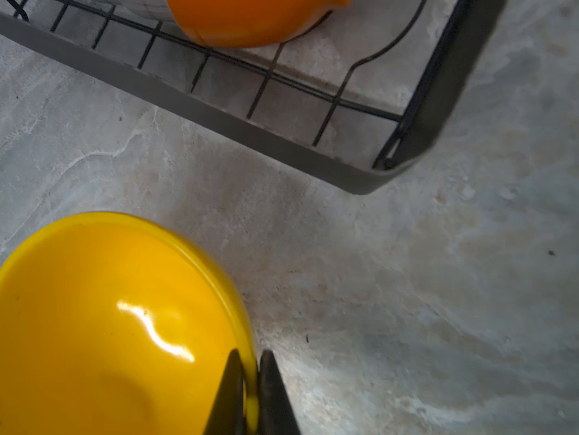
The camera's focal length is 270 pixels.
Q: What is the Euclidean distance between the spot at pixel (308, 46) and the spot at pixel (31, 245) (cm)?
A: 16.3 cm
Q: Can you tell how far the spot at pixel (365, 341) is from the camera (cm)?
A: 15.0 cm
Q: distance camera the spot at pixel (111, 109)
Use cm.
A: 17.1 cm
Q: Which is nearest the camera out of the spot at pixel (308, 46) and the spot at pixel (161, 302)?
A: The spot at pixel (161, 302)
Q: Which one's nearer, the spot at pixel (31, 245) or the spot at pixel (424, 39)?
A: The spot at pixel (31, 245)
Q: Checking: how far is the spot at pixel (463, 266) from my camera right now (cm)?
A: 14.6 cm
Q: Give me the direct distance from the spot at pixel (463, 266) to the spot at pixel (161, 302). Use cm.
A: 14.7 cm
Q: Estimate the distance that separates the spot at pixel (111, 109) and the spot at pixel (424, 39). Use cm.
A: 19.5 cm
